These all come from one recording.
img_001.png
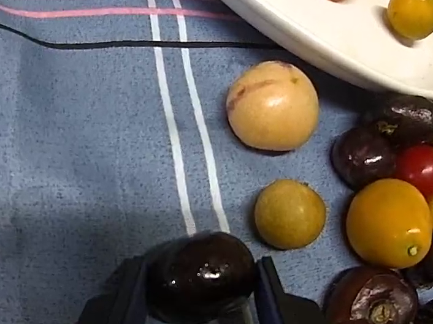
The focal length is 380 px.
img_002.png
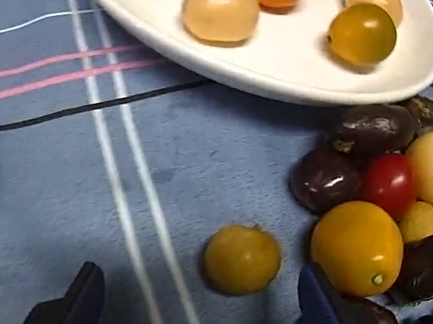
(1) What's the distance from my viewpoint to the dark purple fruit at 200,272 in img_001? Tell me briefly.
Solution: Close to 4.3 inches.
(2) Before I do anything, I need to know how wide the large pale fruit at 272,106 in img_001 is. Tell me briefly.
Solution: Somewhere near 1.6 inches.
